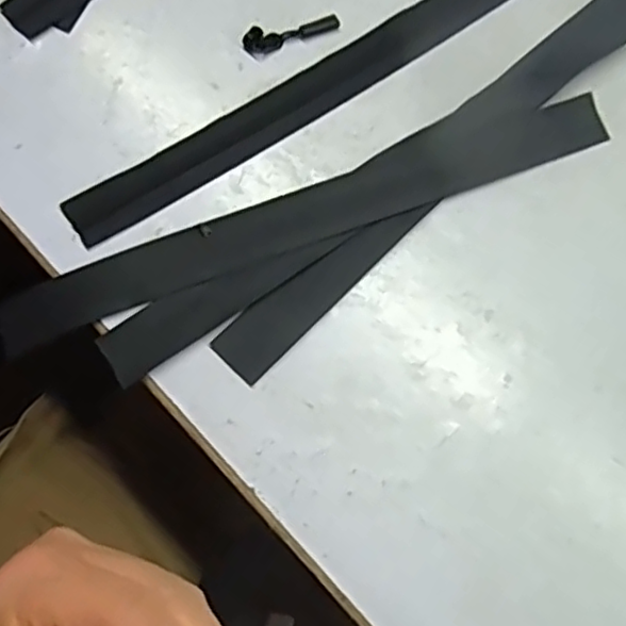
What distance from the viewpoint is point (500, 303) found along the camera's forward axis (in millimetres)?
380

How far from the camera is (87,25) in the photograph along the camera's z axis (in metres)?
0.400

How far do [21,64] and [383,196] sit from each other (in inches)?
8.72

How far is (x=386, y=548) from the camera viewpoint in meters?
0.347

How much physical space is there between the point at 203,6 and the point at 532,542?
345 mm

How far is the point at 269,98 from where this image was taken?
397mm

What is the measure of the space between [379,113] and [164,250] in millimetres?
147

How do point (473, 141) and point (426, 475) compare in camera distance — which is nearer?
point (426, 475)

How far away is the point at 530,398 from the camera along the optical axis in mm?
367

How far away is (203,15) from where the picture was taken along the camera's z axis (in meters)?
0.406

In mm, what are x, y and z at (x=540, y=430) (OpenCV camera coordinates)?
(115, 59, 366)

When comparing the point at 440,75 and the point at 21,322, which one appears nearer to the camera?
the point at 21,322

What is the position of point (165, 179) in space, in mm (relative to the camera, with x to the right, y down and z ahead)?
(-81, -74, 381)

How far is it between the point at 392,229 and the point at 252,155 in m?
0.088

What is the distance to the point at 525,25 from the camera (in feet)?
1.373

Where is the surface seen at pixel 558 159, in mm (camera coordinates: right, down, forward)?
(141, -89, 402)

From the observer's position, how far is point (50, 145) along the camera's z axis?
38.0 cm

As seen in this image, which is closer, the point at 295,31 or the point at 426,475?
the point at 426,475

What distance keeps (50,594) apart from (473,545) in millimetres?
203

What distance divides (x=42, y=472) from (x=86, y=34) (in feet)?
0.909

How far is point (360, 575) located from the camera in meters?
0.343
